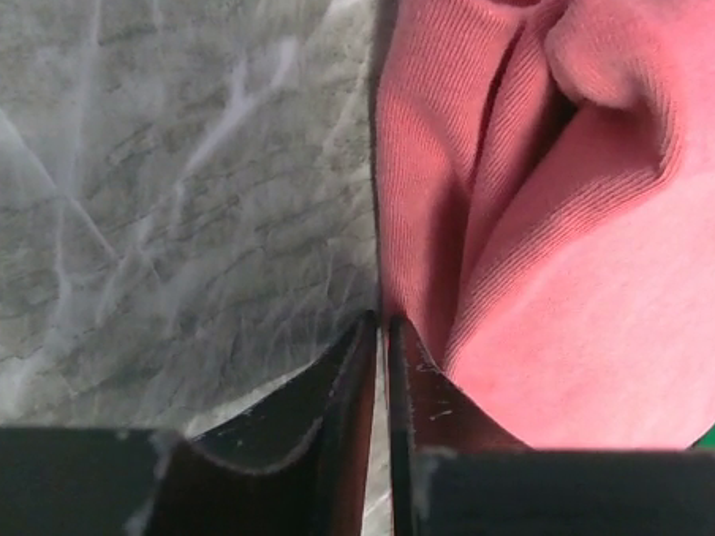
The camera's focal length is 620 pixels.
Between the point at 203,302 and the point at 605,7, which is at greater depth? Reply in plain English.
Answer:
Checking the point at 203,302 against the point at 605,7, the farther from the camera turns out to be the point at 203,302.
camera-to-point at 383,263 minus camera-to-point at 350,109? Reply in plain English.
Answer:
With the point at 350,109 set to zero depth, the point at 383,263 sits at 1.0 inches.
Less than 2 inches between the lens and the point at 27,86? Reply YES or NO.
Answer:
NO
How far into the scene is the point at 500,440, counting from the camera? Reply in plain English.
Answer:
Measured from the camera, the point at 500,440 is 3.1 inches away.
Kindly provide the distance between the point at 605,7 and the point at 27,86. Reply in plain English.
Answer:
The straight-line distance between the point at 605,7 and the point at 27,86 is 3.3 inches.
